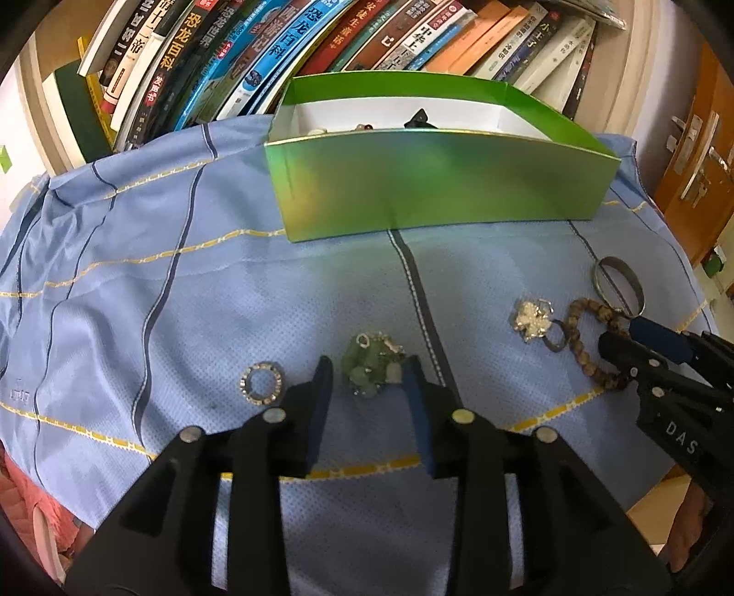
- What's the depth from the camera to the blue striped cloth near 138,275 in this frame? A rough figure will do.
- Approximately 0.17 m
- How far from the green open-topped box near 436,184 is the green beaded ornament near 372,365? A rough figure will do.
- Approximately 0.11 m
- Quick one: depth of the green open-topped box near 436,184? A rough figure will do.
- Approximately 0.16 m
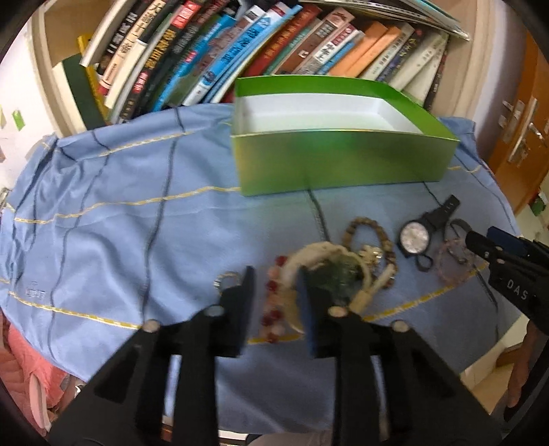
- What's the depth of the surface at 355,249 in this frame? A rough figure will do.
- Approximately 0.18 m
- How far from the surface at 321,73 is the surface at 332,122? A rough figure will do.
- Approximately 0.10 m
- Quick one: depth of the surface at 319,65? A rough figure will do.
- Approximately 0.28 m
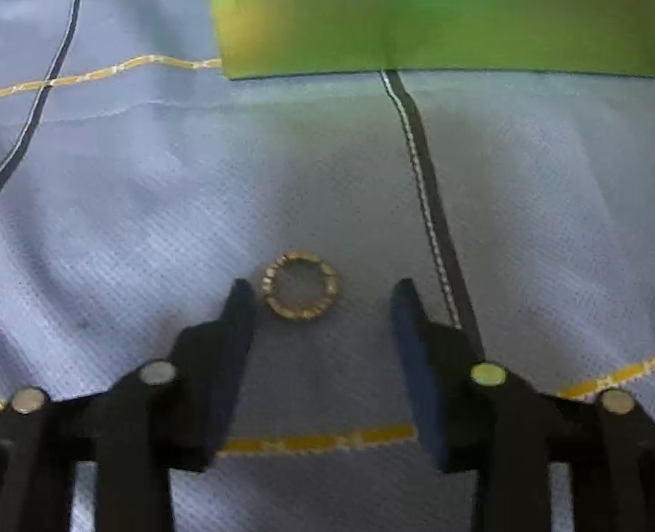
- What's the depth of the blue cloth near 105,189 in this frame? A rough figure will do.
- Approximately 0.15 m
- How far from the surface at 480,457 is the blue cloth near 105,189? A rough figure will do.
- Approximately 0.15 m
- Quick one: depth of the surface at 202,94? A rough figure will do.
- Approximately 0.17 m
